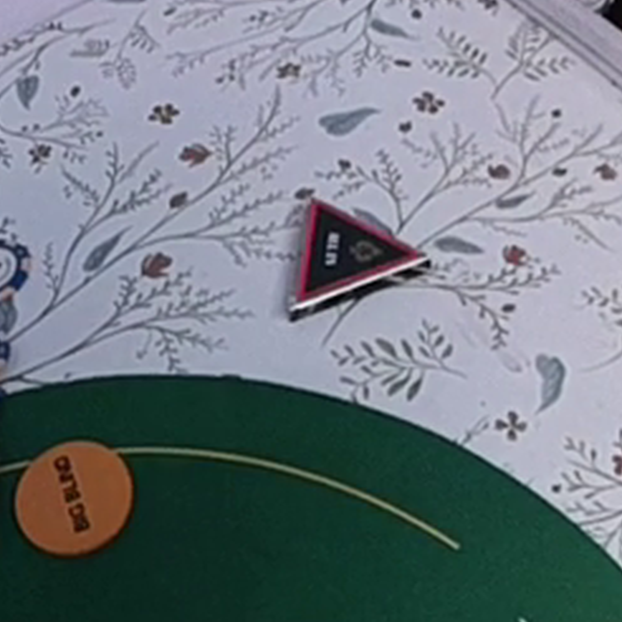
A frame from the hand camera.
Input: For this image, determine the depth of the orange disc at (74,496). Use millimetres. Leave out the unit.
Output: 340
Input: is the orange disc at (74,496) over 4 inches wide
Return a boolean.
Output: False
